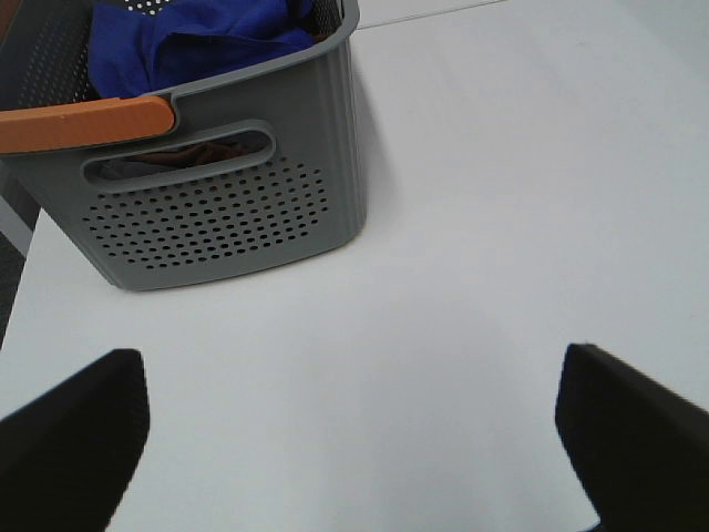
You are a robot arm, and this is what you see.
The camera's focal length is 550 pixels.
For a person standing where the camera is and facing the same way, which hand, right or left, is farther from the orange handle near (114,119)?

Right.

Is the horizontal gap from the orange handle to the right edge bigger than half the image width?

Yes.

